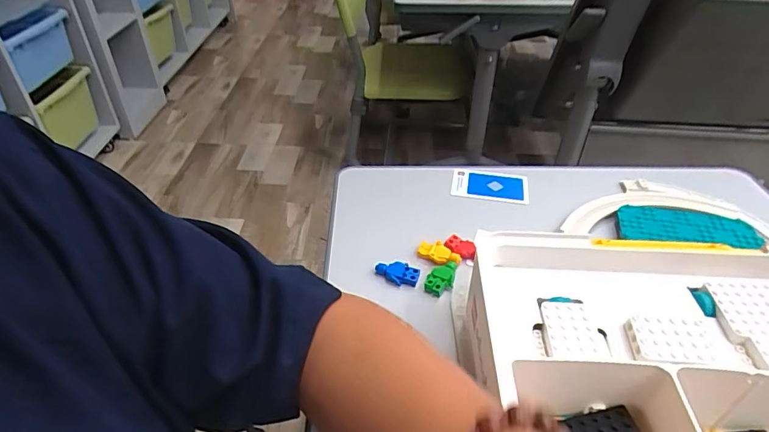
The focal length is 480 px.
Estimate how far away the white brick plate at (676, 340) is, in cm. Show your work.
Edge pixels: (627, 338), (715, 342)
Physical size ≈ 5.4 cm
Size in the image = √((715 - 627)² + (342 - 338)²) = 88 px
Depth = focal length · physical size / size in the image = 480 · 5.4 / 88 = 29.5 cm
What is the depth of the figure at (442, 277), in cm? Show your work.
Edge pixels: (440, 265), (440, 296)
Physical size ≈ 2.8 cm
Size in the image = 296 - 265 = 31 px
Depth = focal length · physical size / size in the image = 480 · 2.8 / 31 = 43.4 cm
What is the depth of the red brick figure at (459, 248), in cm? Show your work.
Edge pixels: (444, 240), (475, 253)
Physical size ≈ 3.1 cm
Size in the image = √((475 - 444)² + (253 - 240)²) = 34 px
Depth = focal length · physical size / size in the image = 480 · 3.1 / 34 = 43.8 cm
